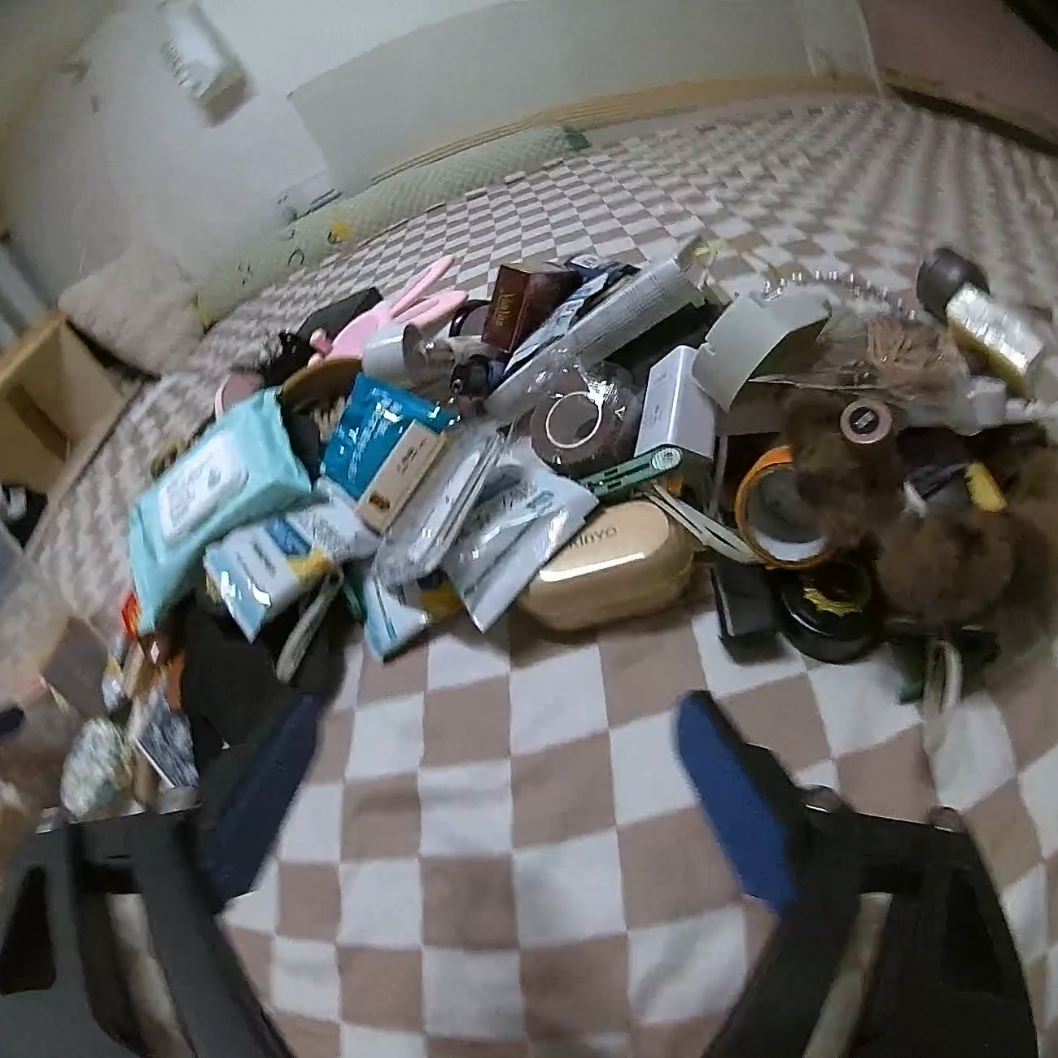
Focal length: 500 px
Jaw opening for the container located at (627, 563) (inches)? Approximately 1.6 inches
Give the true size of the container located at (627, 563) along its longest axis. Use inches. Approximately 2.4 inches
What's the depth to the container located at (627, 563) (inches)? Approximately 7.2 inches
